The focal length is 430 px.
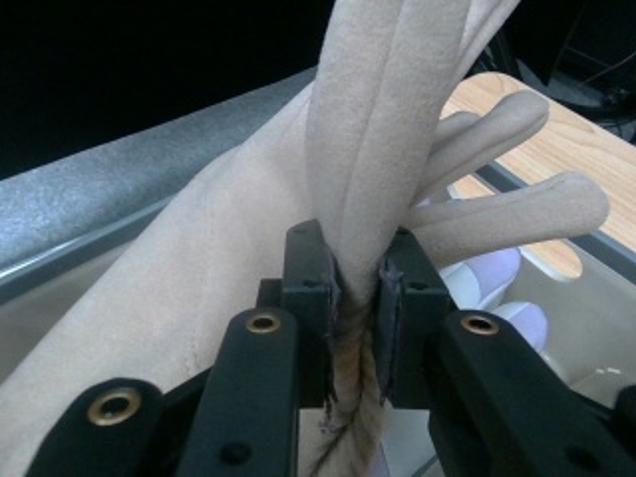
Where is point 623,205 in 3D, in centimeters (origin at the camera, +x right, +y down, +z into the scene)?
(22.0, -2.4, 31.7)

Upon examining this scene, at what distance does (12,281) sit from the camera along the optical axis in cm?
18.6

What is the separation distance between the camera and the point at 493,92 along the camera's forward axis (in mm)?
414

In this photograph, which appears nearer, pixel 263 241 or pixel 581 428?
pixel 581 428

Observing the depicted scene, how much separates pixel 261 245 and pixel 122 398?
0.190 ft

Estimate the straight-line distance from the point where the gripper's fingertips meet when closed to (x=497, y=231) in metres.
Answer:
0.039

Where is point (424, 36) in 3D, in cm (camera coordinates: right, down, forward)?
(1.7, -3.2, 6.8)

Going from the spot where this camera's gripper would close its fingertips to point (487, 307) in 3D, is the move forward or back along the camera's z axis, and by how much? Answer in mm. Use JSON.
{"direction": "forward", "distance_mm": 83}

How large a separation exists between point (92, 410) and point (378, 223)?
0.186 feet

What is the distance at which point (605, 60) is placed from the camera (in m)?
1.284

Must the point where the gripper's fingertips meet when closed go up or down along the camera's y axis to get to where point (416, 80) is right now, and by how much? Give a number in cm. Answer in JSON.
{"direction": "up", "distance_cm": 3.3}

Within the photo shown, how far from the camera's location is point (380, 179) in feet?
0.267

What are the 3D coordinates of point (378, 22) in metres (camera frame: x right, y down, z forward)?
(0.010, -0.035, 0.070)

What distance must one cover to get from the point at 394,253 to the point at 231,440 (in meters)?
0.050

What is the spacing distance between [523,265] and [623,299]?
0.152ft

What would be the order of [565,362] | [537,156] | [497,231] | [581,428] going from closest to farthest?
[581,428]
[497,231]
[565,362]
[537,156]

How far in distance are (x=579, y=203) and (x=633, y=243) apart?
9.89 inches

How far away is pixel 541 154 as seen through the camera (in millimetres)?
350

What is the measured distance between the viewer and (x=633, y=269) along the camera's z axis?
0.599 ft

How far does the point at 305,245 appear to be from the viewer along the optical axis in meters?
0.090

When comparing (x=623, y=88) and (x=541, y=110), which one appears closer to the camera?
(x=541, y=110)

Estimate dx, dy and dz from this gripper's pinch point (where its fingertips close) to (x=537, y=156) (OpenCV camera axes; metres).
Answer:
(0.170, -0.072, 0.237)

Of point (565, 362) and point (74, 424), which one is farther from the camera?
point (565, 362)

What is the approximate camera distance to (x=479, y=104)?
0.403 meters

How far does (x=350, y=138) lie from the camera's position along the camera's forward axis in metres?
0.081

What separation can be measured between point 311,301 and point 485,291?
0.472 feet

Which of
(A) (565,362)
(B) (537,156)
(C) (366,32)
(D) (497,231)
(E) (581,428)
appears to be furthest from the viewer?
(B) (537,156)
